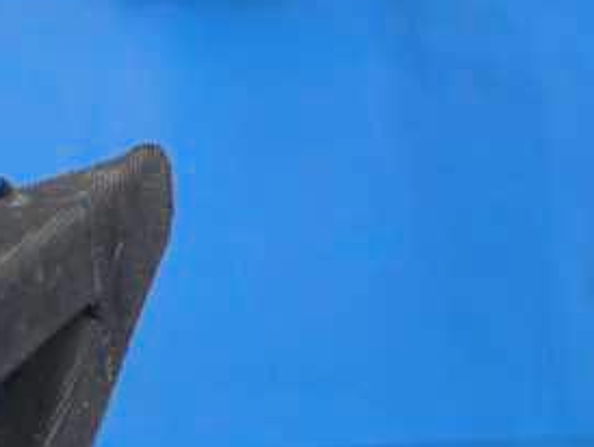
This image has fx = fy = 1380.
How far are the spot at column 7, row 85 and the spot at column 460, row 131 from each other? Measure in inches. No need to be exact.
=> 8
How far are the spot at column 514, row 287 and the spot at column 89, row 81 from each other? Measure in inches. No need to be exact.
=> 8
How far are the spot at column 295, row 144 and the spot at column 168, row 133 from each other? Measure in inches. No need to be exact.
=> 2
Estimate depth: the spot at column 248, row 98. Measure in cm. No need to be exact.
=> 62
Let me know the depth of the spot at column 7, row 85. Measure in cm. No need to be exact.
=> 62
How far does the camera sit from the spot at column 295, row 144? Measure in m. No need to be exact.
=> 0.60
